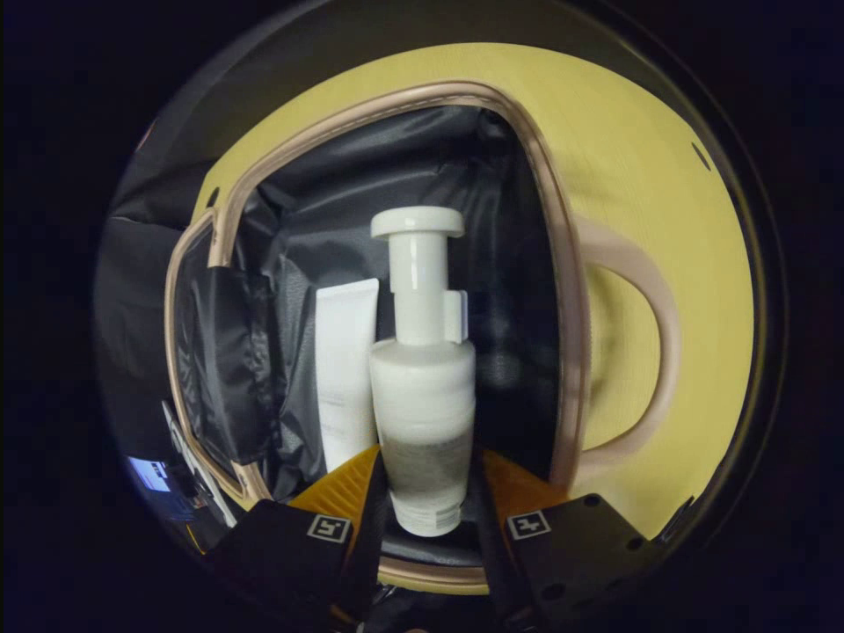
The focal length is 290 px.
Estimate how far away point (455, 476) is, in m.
0.113
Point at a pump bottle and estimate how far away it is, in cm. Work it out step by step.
Position in the image: (423, 413)
Edge pixels: (369, 371), (475, 371)
Size in pixels = 475 − 369 = 106 px
Actual size ≈ 3.7 cm
Depth = focal length × actual size / size in pixels = 290 × 3.7 / 106 = 10.1 cm
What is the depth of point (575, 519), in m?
0.064
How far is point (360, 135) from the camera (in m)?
0.151
